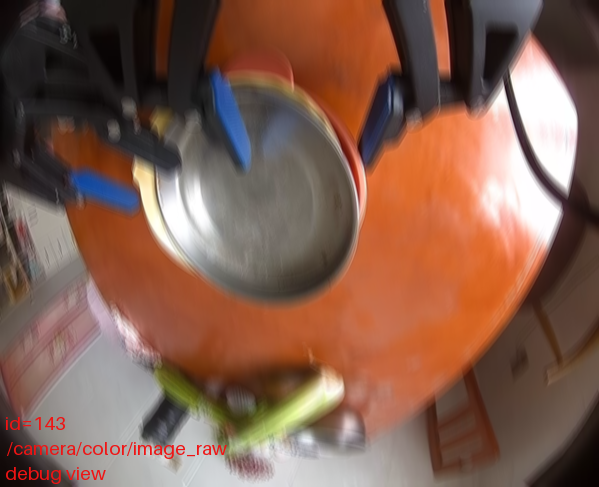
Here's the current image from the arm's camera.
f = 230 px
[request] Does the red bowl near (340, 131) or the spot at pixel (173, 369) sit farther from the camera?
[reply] My answer is the spot at pixel (173, 369).
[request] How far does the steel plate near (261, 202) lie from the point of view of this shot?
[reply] Close to 13.7 centimetres.
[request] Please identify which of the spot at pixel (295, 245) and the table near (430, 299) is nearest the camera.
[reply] Pretty sure it's the spot at pixel (295, 245).
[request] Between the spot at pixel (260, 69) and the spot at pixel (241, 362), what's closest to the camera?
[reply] I'd say the spot at pixel (260, 69).
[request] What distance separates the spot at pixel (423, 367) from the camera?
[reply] Looks like 20.9 centimetres.
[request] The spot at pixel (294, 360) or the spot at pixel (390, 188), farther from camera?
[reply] The spot at pixel (294, 360), I'd say.
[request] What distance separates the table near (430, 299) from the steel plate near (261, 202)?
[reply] Somewhere around 15.9 centimetres.
